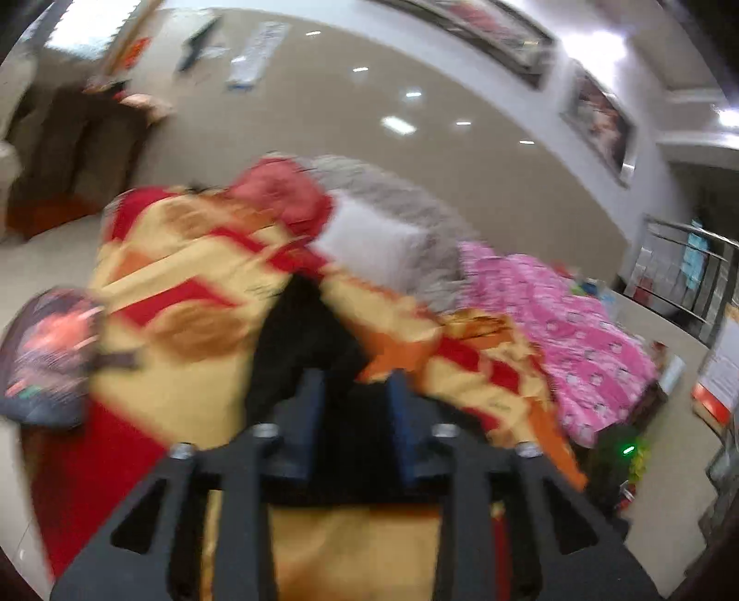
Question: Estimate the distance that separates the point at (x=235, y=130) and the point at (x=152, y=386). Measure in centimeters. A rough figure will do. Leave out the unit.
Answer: 155

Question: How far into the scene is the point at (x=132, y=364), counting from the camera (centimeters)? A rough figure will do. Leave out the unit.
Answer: 18

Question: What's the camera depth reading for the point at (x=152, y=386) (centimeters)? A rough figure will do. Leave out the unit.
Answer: 18

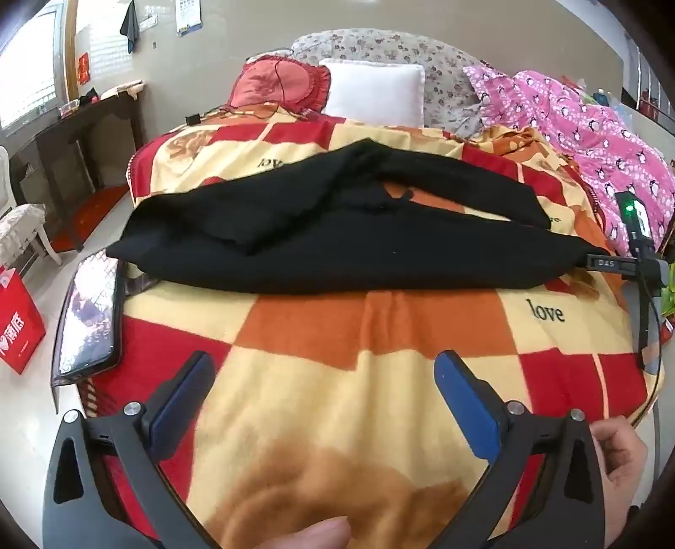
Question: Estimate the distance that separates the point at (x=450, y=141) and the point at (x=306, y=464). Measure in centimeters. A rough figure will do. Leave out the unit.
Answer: 47

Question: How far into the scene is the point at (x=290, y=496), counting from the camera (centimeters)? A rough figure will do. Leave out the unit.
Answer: 9

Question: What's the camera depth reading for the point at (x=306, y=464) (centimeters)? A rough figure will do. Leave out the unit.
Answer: 11

